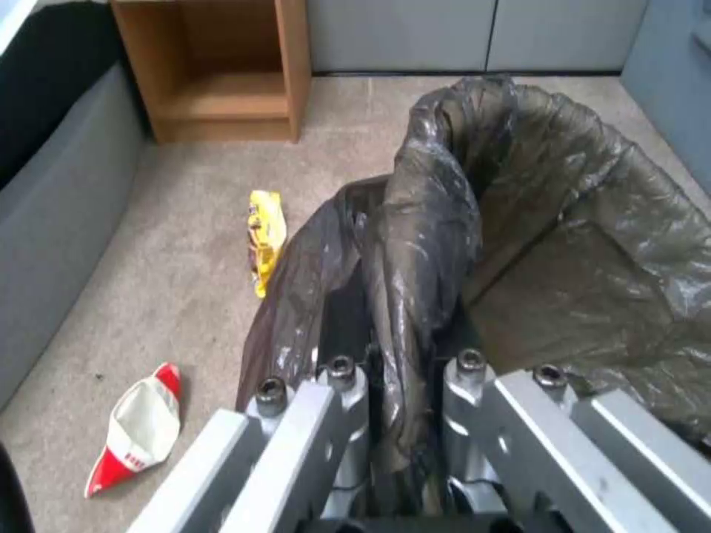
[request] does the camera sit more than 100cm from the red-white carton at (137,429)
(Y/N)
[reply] N
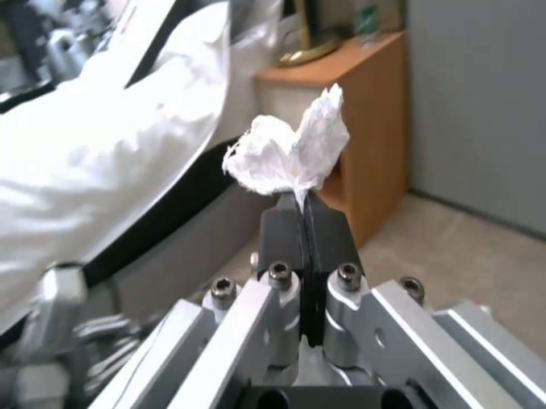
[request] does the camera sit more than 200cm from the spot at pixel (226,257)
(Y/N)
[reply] N
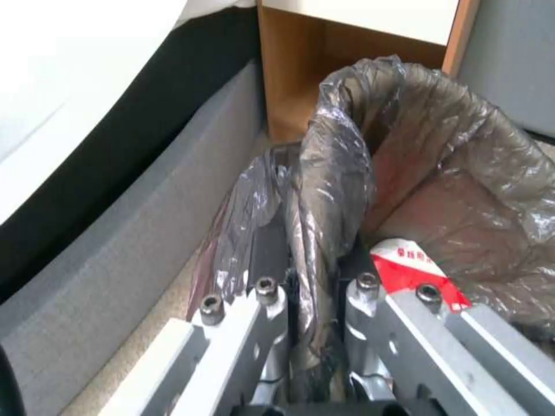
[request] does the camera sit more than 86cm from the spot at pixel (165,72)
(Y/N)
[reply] N
